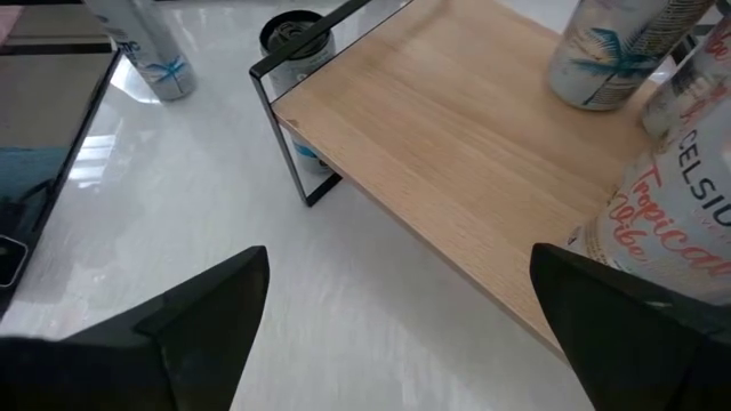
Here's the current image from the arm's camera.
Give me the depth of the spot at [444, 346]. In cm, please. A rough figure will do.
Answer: 32
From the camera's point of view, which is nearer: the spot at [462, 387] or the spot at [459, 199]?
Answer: spot at [459, 199]
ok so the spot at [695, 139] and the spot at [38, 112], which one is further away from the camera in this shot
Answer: spot at [38, 112]
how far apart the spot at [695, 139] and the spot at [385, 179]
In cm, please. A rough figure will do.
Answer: 15
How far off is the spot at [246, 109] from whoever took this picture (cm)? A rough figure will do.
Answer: 45
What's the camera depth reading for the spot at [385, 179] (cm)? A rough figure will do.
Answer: 23
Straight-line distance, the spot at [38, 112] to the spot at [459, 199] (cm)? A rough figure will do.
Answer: 202
